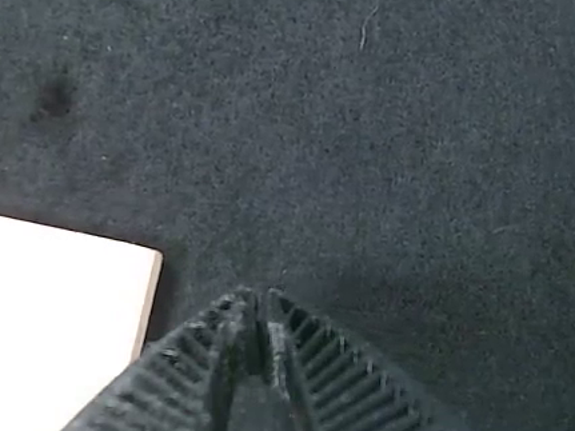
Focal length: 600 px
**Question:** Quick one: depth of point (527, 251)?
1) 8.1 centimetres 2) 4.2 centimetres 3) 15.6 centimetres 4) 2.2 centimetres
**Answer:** 3

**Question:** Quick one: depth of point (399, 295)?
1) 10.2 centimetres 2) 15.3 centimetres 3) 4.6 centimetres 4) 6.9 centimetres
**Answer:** 2

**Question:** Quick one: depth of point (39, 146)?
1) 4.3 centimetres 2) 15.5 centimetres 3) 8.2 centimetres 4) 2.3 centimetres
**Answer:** 2

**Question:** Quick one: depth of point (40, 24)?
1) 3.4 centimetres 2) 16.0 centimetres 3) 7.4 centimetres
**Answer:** 2

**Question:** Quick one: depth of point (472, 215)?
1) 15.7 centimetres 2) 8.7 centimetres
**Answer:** 1

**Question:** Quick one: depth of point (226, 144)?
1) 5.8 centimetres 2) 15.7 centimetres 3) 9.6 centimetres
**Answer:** 2

